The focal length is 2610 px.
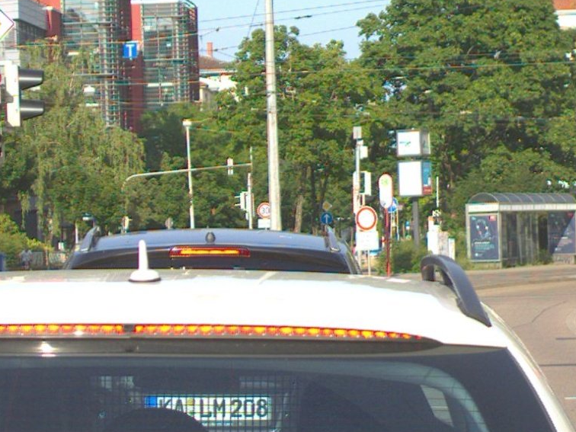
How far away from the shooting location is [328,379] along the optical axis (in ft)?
12.1

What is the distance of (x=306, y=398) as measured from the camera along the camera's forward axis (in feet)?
12.1

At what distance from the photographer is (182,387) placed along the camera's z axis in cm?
363

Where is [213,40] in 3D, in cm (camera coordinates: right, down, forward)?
(-156, -365, 5484)

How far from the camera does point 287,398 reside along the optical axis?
3654 mm

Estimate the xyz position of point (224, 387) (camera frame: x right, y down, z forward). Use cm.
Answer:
(-9, 24, 362)

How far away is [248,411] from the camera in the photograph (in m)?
3.63

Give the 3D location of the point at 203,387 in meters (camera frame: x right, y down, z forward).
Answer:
(-0.12, 0.24, 3.64)

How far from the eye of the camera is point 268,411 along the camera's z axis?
12.0 feet

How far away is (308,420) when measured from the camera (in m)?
3.68

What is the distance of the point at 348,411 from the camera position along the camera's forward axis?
372 cm

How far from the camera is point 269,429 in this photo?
3.54m
